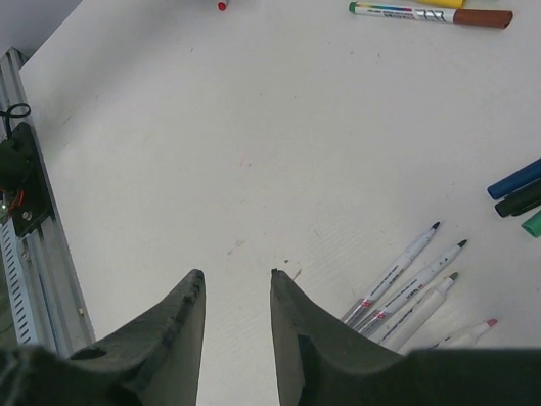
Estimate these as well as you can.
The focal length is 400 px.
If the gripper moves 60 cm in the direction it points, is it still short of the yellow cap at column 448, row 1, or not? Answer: no
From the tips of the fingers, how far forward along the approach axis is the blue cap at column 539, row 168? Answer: about 13 cm
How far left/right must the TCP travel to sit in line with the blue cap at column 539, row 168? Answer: right by 21 cm
